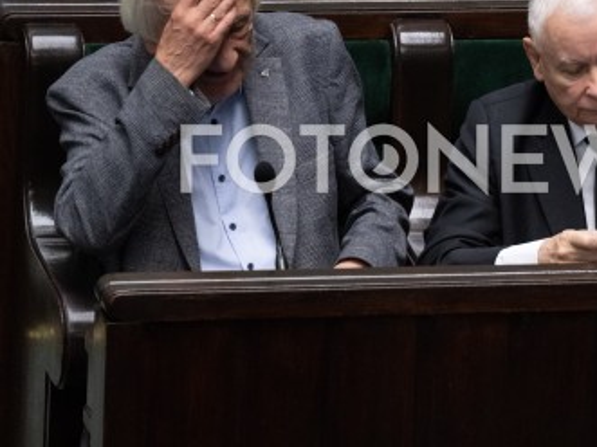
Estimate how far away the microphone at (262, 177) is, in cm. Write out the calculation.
Edges: (263, 160), (277, 268)
Actual size across the view ≈ 14.9 cm
Apparent size = √((277 - 263)² + (268 - 160)²) = 109 px
Focal length ≈ 6140 px
Depth = focal length · actual size / apparent size = 6140 · 14.9 / 109 = 839.3 cm
